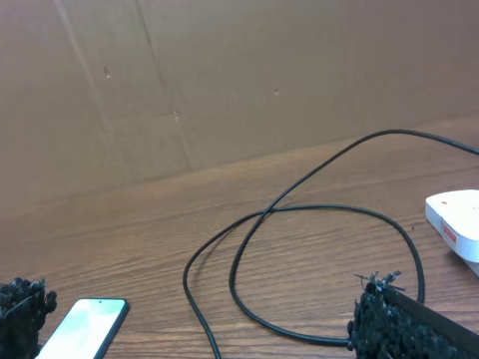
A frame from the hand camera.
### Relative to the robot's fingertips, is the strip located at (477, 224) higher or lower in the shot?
higher

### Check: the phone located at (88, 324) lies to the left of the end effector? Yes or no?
yes

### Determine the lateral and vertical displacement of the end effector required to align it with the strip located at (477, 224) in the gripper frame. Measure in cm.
right: 21.8 cm / down: 7.0 cm

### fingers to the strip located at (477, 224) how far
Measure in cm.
about 27.3 cm

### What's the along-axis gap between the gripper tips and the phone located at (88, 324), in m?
about 0.179 m

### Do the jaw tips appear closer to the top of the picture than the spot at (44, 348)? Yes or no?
yes

